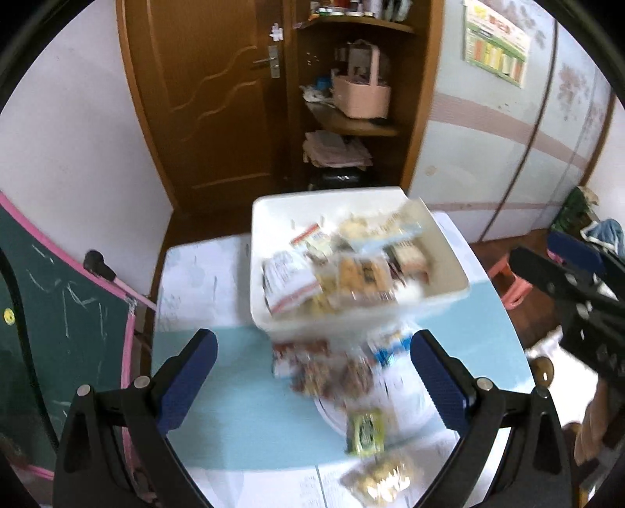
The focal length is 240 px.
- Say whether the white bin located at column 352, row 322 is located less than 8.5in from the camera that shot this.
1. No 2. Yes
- 1
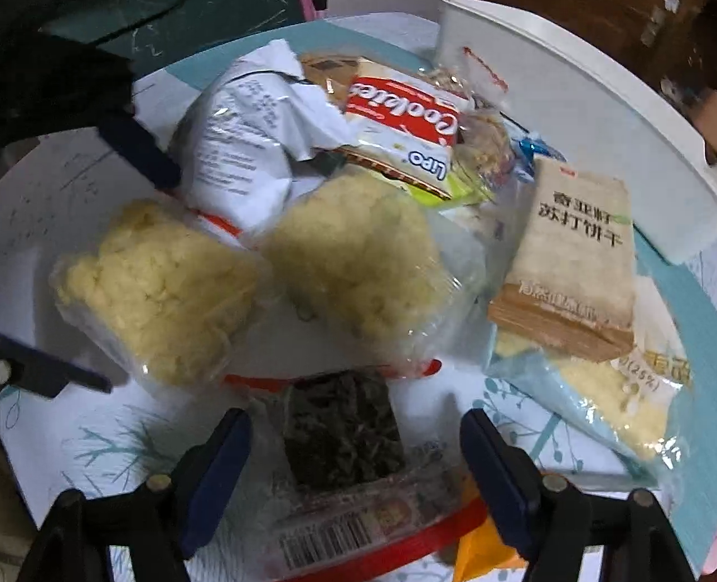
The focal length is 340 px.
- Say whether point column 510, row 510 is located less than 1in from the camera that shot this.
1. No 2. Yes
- 1
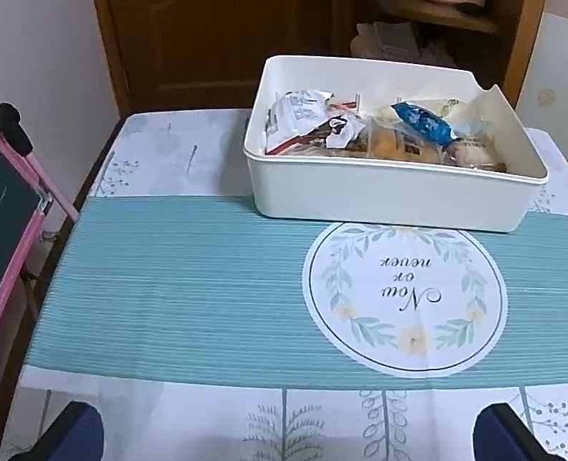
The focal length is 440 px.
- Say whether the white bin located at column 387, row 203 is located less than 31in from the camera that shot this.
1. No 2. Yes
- 2
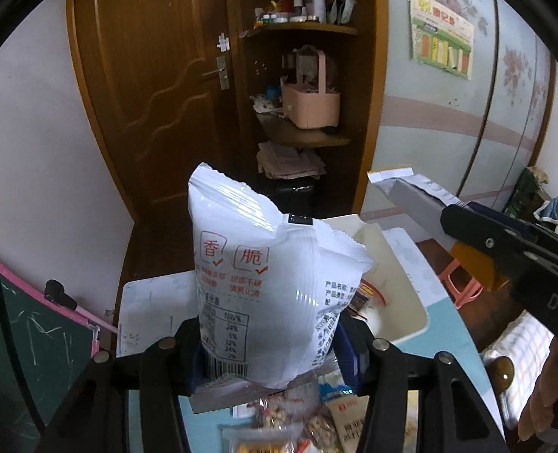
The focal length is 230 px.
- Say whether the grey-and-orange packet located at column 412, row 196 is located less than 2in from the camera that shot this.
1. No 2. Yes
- 1
